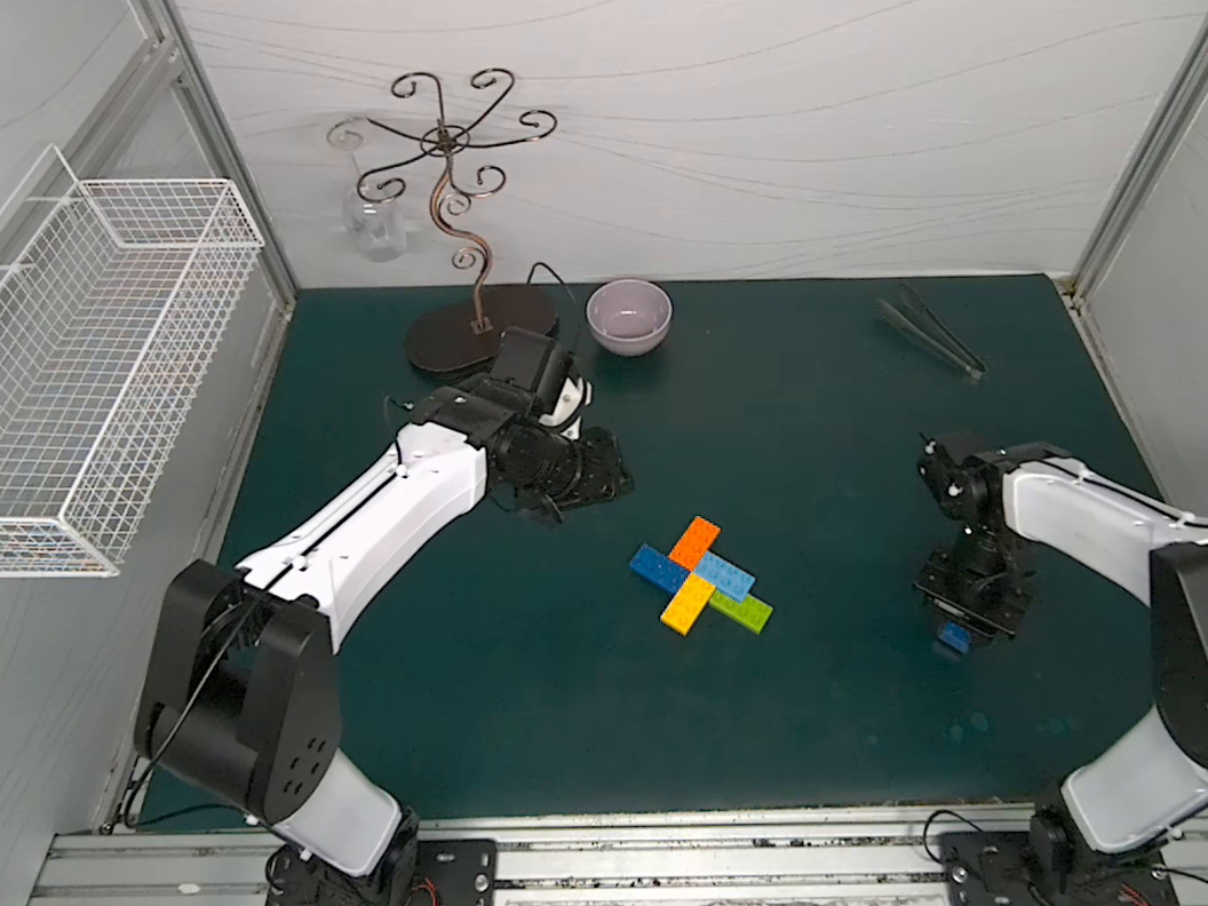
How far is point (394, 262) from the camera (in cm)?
105.5
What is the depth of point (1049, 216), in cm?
118.6
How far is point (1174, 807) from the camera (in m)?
0.560
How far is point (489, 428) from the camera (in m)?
0.614
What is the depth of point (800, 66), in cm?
100.1
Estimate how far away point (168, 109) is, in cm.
97.7
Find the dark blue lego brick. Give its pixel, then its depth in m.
(648, 561), 0.941 m
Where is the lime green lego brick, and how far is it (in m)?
(754, 614), 0.913 m
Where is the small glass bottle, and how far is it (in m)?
(375, 227), 1.005 m
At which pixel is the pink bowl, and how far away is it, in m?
(627, 318), 1.154 m
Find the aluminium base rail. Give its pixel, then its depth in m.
(891, 876), 0.772 m
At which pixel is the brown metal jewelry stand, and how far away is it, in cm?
(452, 342), 114.3 cm
